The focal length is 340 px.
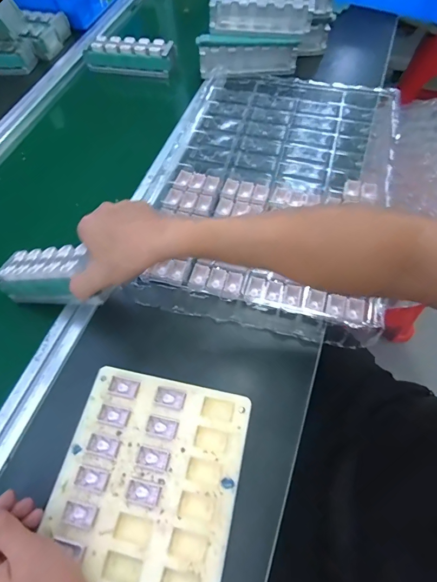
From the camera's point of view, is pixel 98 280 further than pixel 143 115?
No

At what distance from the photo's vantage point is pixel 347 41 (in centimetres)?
97.0

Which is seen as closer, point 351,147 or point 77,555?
point 77,555

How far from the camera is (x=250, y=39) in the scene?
2.276 feet

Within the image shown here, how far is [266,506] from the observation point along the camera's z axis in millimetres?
362

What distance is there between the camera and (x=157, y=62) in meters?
0.75

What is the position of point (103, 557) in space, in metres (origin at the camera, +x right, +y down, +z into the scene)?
(-0.109, 0.251, 0.302)

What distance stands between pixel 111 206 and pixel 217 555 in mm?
349

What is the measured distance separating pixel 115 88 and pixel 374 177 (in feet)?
2.42

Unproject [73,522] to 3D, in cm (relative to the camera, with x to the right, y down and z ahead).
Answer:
(-14.0, 22.5, 31.2)

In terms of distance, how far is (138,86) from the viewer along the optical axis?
950mm

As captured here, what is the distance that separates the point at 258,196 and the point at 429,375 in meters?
0.93

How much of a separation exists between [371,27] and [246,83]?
460 millimetres

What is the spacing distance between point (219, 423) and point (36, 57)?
88.4cm

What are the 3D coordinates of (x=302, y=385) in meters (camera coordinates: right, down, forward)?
(0.102, 0.118, 0.416)

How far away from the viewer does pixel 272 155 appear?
1.960ft

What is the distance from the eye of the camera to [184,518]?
1.031 ft

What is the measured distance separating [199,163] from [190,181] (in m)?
0.06

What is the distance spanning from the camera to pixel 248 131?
25.06 inches

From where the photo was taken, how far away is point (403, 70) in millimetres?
1885

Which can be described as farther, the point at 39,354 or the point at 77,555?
the point at 39,354

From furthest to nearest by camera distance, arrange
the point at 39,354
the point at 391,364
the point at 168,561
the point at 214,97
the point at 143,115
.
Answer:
the point at 391,364 > the point at 143,115 > the point at 214,97 > the point at 39,354 > the point at 168,561

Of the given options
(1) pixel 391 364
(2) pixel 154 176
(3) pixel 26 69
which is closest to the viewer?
(2) pixel 154 176
